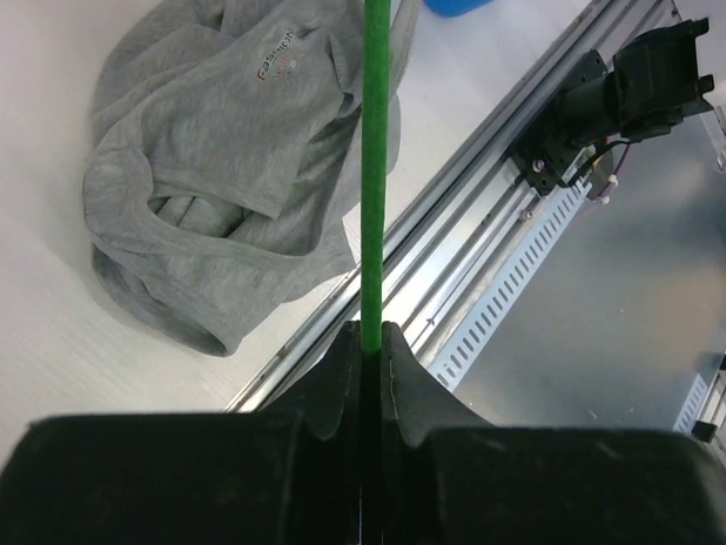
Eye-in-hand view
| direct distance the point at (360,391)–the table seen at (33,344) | 276 millimeters |
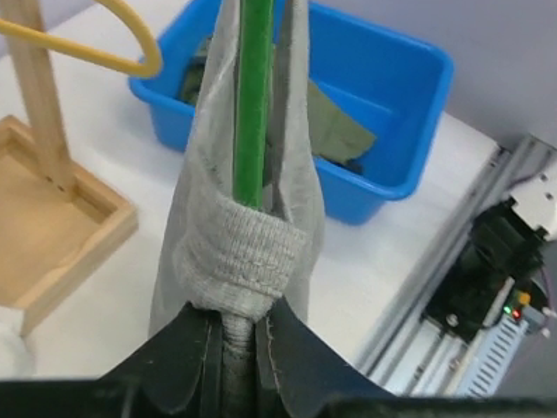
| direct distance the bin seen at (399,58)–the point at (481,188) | 238 millimeters |
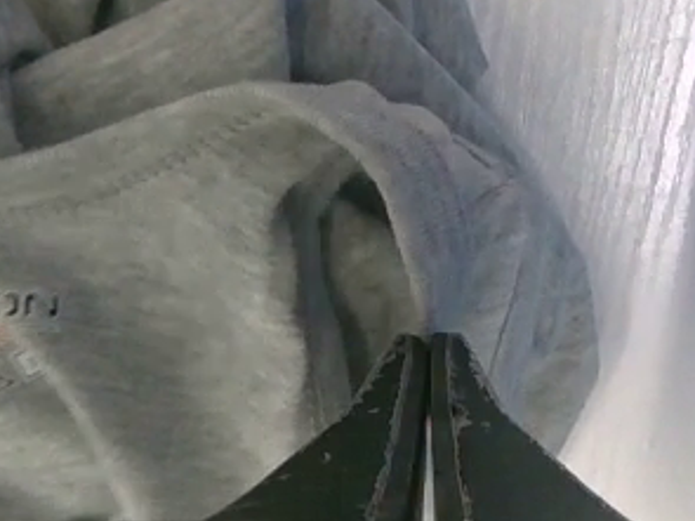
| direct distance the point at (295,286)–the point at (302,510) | 93 millimeters |
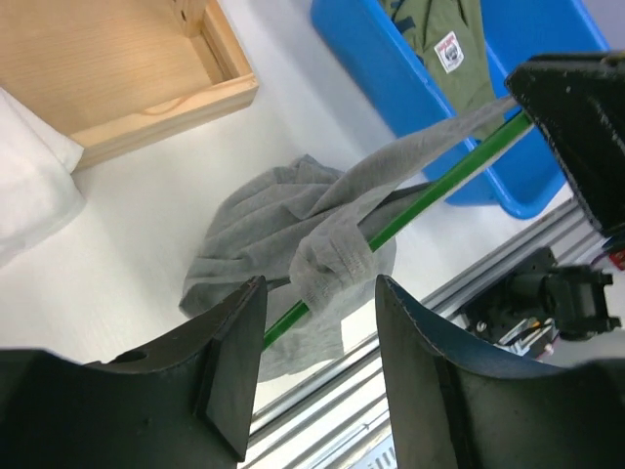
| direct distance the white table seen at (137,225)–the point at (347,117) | 287 millimeters |
